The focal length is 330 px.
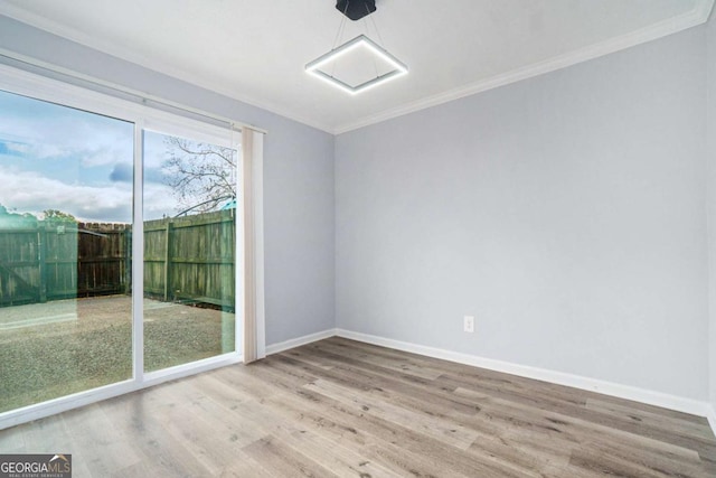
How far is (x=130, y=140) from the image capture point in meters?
2.75

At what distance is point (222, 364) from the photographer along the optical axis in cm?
327

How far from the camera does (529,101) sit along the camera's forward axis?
295 cm

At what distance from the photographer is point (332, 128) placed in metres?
4.40

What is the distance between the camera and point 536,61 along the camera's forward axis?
111 inches

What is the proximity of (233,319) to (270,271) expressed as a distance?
617 mm

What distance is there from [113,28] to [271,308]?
2712mm

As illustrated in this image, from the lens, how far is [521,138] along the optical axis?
2.99 m

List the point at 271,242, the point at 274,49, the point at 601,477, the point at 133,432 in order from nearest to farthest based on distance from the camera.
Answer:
the point at 601,477, the point at 133,432, the point at 274,49, the point at 271,242

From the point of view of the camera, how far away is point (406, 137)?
3.76 m

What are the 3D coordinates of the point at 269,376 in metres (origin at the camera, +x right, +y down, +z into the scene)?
(-0.80, 1.24, 3.00)

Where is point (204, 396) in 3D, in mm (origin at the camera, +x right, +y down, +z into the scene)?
(-1206, 1236, 2607)

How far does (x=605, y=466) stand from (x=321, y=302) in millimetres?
3054

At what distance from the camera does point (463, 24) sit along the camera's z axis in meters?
2.36

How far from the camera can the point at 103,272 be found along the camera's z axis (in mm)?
2629

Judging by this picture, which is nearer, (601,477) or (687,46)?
(601,477)

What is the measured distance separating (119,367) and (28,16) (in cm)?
257

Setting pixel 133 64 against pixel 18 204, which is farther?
pixel 133 64

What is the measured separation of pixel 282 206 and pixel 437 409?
2.57 m

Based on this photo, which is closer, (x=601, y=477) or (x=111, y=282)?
(x=601, y=477)

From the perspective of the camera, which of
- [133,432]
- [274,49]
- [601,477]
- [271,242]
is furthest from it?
[271,242]

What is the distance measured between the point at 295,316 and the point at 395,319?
1.16m

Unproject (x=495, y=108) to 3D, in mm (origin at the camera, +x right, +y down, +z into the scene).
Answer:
(1295, -1236, 3143)
